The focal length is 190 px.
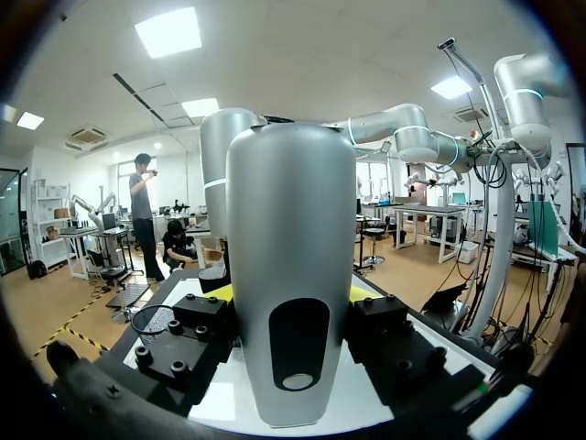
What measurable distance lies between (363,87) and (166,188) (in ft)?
17.232

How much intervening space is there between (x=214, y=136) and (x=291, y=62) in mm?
2289

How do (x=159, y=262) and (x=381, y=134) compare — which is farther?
(x=159, y=262)

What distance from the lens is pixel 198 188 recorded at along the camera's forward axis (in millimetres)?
4774

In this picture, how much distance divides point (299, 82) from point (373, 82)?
1.065 m

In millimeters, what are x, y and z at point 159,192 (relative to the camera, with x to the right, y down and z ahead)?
(-3758, -618, 4514)

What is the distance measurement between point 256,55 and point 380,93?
2.011 metres

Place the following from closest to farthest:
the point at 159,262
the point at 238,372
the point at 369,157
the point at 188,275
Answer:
the point at 238,372 < the point at 188,275 < the point at 159,262 < the point at 369,157

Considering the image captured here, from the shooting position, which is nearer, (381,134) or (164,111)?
(381,134)

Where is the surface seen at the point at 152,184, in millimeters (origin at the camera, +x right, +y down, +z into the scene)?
(-4018, -863, 4435)

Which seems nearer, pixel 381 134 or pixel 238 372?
pixel 238 372

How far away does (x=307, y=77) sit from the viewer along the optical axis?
6.988ft

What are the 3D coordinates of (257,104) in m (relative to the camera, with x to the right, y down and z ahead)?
(-0.604, -1.885, 2.907)

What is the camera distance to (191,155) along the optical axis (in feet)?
15.306

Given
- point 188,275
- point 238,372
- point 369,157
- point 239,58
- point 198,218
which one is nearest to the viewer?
point 238,372

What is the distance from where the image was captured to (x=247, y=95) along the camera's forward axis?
2.548 metres

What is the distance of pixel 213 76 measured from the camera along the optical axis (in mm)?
1854

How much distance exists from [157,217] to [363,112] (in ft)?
17.013

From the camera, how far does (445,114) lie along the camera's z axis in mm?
2636

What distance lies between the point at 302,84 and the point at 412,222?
15.848 feet

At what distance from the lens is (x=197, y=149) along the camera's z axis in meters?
4.646

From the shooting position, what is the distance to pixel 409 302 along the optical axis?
1.458 meters

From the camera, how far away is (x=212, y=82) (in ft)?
6.492
